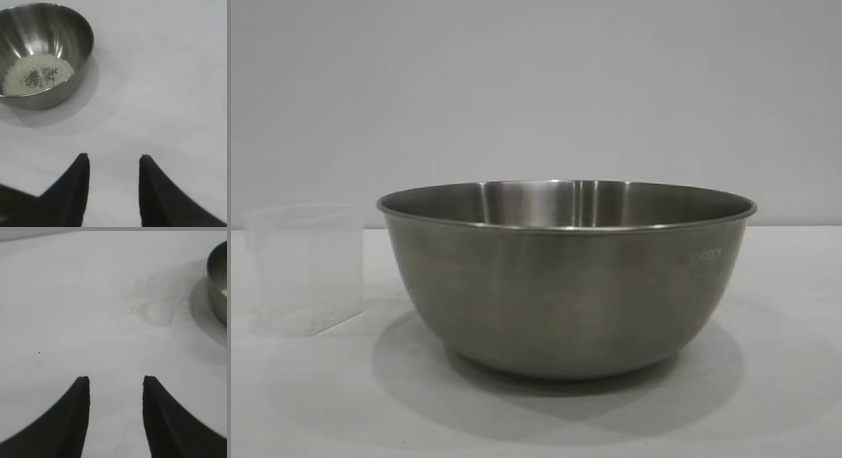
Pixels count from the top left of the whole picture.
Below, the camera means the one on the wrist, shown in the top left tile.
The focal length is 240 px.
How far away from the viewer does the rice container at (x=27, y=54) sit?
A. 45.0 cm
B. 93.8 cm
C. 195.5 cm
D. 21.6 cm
A
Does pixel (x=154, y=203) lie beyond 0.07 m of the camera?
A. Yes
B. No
A
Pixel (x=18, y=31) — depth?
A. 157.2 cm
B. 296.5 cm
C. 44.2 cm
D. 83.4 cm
C
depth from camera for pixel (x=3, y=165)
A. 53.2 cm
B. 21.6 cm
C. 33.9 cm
C
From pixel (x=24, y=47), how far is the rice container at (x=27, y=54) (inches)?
0.5 in
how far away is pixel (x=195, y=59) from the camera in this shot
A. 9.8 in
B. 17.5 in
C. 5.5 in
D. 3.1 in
B
